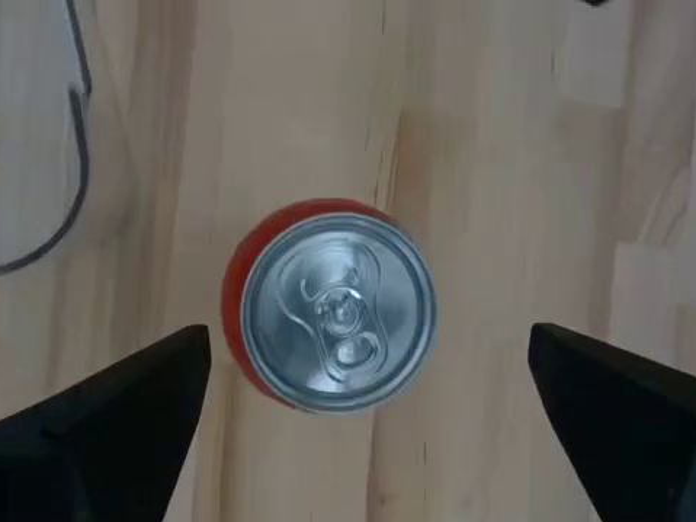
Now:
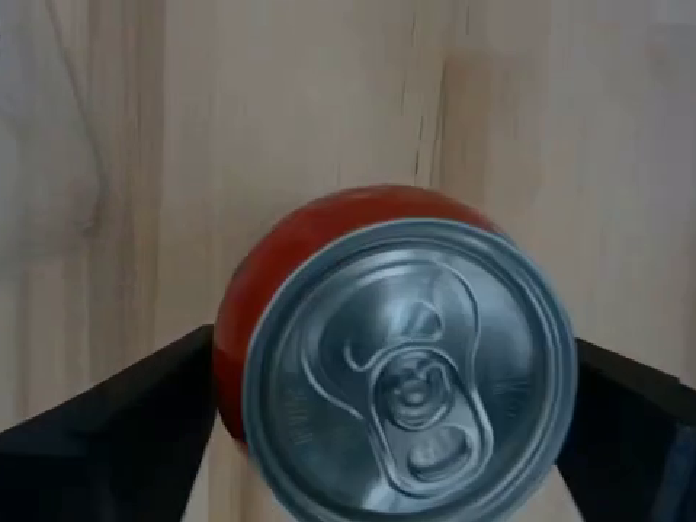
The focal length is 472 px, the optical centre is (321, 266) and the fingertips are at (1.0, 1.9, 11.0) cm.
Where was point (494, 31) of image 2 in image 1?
[439, 96]
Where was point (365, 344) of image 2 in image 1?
[313, 285]
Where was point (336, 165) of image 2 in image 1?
[312, 189]
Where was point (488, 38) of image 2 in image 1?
[433, 99]
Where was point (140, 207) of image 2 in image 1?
[160, 212]
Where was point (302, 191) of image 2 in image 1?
[283, 202]
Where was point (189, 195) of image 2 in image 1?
[200, 206]
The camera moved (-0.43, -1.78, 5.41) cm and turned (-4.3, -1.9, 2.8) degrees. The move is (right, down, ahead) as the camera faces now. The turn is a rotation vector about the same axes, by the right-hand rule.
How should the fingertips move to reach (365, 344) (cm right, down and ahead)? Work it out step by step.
In image 1: (313, 285)
Lens distortion: small
Corrected for the turn = (313, 285) rotated by (4.3, 1.9, -2.8) degrees = (329, 250)
Shift in y = 250 - 344 = -94 px
Pixels from centre = 250 - 266 = -16 px
Depth = (focal length × move down - pixels from centre × move ahead) / shift = (472 × (-1.78) - (-16) × 5.41) / (-94) = (-840.16 - (-86.56)) / (-94) = -753.6 / (-94) = 8.0 cm
Right of the camera = (x - centre x) × depth / focal length = (365 - 321) × 8.0 / 472 = 0.7 cm
Down from the camera = (y - centre y) × depth / focal length = (344 - 266) × 8.0 / 472 = 1.3 cm
Offset = (right, down, depth) - fingertips = (0.7, 1.3, 8.0) - (1.0, 1.9, 11.0) = (-0.3, -0.6, -3.0) cm
Between the fingers? maybe
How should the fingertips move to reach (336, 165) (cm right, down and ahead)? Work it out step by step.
In image 1: (312, 189)
Lens distortion: small, but the point shifts too little to triangulate reliably
Depth ≈ 19.1 cm
Right of the camera = (x - centre x) × depth / focal length = (336 - 321) × 19.1 / 472 = 0.6 cm
Down from the camera = (y - centre y) × depth / focal length = (165 - 266) × 19.1 / 472 = -4.1 cm
Offset = (right, down, depth) - fingertips = (0.6, -4.1, 19.1) - (1.0, 1.9, 11.0) = (-0.4, -6.0, 8.1) cm
Between the fingers? no
